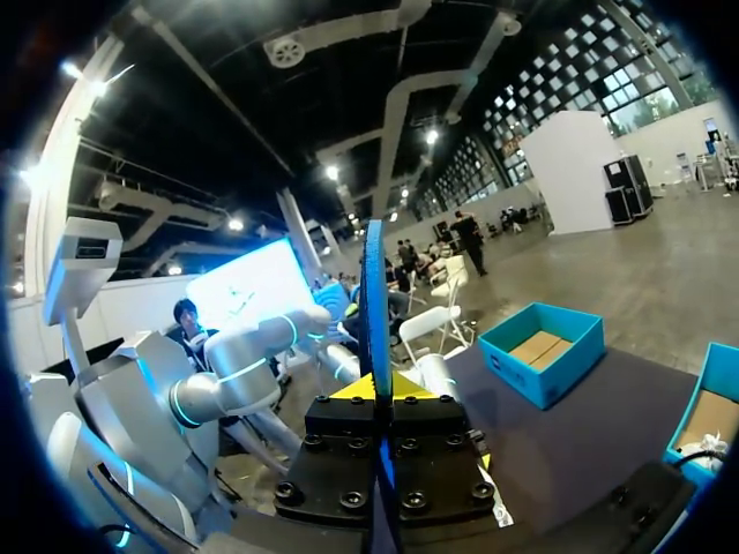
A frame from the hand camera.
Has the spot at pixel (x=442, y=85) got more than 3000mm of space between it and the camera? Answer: yes
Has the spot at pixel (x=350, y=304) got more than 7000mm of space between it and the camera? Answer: no
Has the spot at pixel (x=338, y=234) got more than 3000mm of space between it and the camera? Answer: yes
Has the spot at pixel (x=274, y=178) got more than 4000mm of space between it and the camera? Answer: yes
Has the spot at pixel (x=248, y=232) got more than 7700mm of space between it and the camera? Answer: no
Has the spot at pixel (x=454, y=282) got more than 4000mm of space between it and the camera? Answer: no
